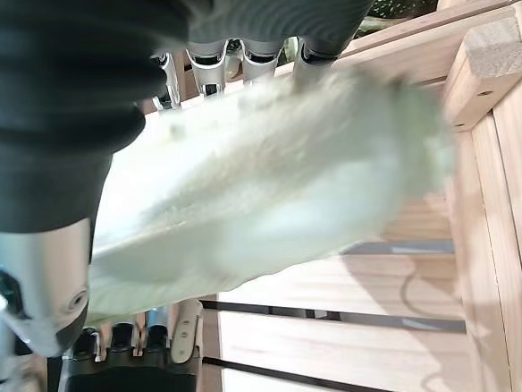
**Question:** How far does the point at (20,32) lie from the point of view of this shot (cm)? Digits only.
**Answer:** 3.5

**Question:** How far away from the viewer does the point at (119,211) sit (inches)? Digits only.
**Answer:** 4.2

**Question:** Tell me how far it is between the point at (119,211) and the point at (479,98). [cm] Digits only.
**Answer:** 28.1

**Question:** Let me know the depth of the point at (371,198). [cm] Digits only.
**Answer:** 8.8

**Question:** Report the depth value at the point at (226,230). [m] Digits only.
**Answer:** 0.114

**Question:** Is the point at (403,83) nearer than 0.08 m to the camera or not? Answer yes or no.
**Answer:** No

